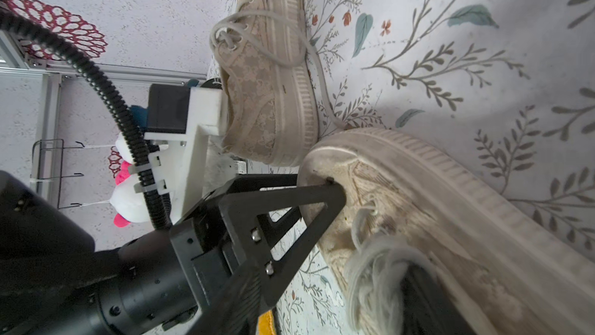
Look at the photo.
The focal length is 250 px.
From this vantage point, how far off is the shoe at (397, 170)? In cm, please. 13.1 cm
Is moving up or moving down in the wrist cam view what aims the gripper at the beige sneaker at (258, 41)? Up
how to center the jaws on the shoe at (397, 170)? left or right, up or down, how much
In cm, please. 3.4 cm to the right; 1.2 cm up
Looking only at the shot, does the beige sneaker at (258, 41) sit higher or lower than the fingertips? Higher
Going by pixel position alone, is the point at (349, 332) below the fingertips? Yes
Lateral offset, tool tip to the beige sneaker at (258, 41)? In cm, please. 7.3 cm to the left
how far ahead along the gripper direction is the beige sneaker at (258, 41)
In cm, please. 19.8 cm
